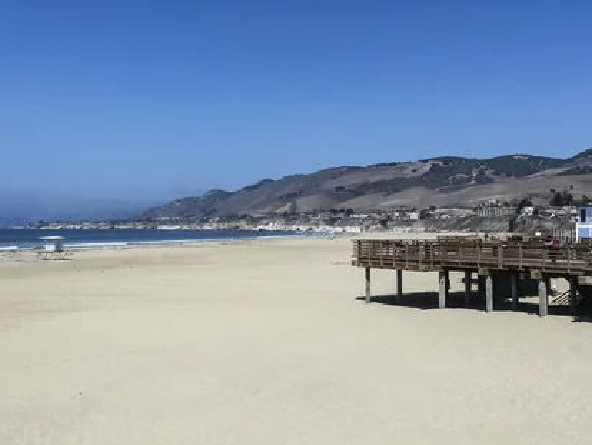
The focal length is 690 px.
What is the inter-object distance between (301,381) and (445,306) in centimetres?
1237

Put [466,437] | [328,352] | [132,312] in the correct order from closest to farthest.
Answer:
[466,437] → [328,352] → [132,312]

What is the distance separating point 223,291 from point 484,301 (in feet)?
42.2

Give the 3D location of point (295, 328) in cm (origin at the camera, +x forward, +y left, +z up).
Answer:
(2158, 1, -326)

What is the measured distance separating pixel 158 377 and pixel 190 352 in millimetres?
2673

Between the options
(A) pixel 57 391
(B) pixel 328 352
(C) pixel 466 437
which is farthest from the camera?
(B) pixel 328 352

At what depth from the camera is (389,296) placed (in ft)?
97.5

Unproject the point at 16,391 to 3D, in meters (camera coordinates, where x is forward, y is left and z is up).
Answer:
(14.56, 5.69, -3.43)

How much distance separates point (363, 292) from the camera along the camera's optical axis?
32.1m

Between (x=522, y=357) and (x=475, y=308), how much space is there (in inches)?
365

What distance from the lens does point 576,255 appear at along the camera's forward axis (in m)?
21.7

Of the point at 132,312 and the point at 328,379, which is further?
the point at 132,312

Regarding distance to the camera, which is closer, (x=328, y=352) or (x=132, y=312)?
(x=328, y=352)

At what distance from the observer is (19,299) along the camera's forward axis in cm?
3082

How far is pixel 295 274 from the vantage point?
145 ft

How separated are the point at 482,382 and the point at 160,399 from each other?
6.43 m

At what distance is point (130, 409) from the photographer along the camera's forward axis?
515 inches

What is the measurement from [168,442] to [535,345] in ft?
34.1

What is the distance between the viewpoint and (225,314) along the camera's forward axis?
2541 cm

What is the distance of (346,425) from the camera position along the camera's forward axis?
38.5 feet

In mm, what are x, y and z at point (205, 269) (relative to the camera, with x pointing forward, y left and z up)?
(50326, 6491, -3380)

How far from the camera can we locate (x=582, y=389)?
43.8 ft
